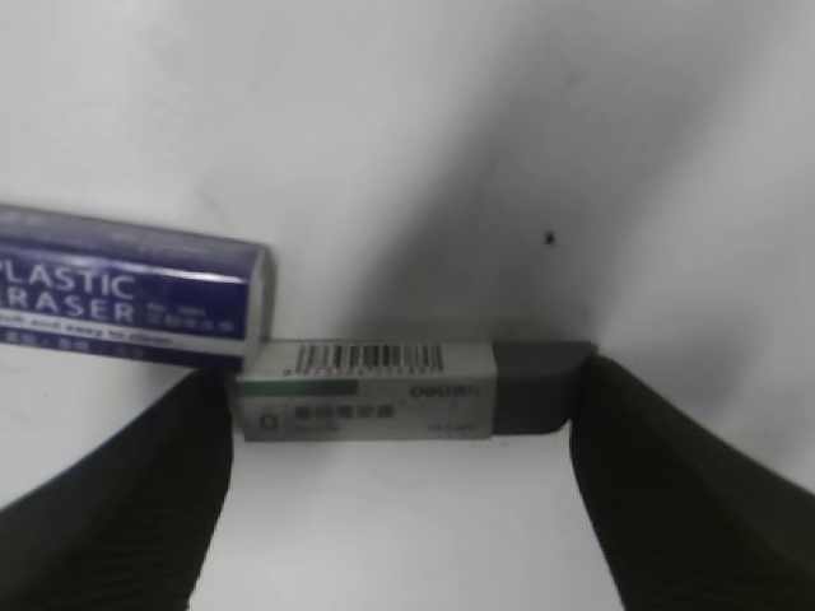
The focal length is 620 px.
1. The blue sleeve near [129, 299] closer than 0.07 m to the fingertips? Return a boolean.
True
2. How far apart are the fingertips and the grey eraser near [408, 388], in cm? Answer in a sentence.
Right now, the grey eraser near [408, 388] is 1.1 cm from the gripper tips.
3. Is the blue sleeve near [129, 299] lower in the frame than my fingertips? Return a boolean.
False.
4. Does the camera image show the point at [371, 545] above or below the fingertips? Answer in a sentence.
In the camera image, the point at [371, 545] is below the fingertips.
